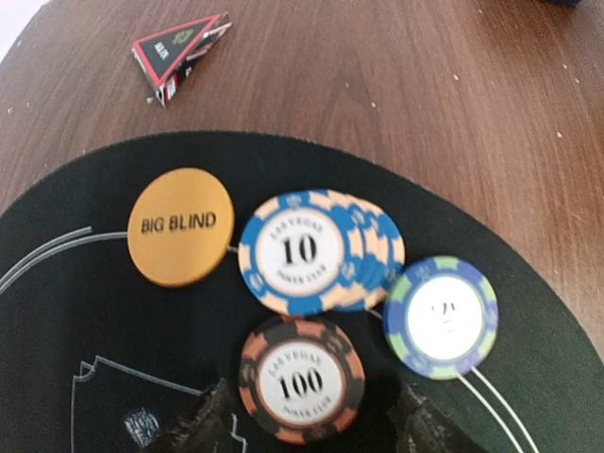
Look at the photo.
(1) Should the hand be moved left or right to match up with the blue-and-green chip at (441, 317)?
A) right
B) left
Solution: A
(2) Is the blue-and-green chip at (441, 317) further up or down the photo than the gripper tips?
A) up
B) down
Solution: A
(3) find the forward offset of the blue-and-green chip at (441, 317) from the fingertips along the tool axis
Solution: 0.012 m
